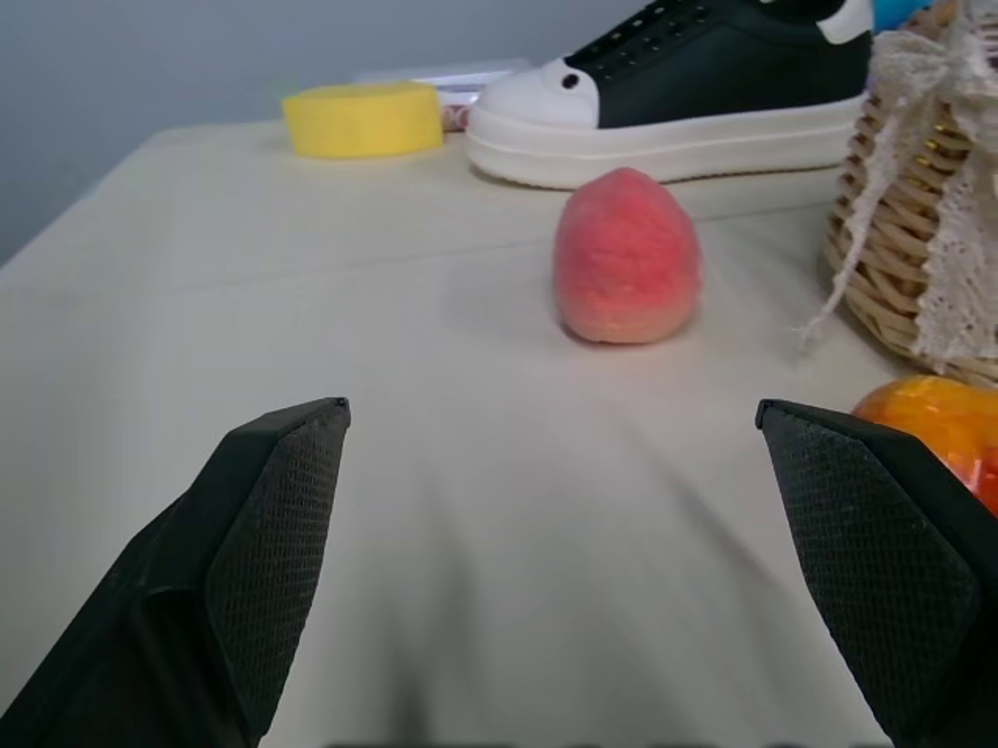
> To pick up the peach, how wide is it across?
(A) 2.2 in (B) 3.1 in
(A) 2.2 in
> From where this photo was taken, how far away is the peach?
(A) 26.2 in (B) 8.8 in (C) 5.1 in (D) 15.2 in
(B) 8.8 in
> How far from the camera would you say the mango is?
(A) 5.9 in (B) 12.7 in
(A) 5.9 in
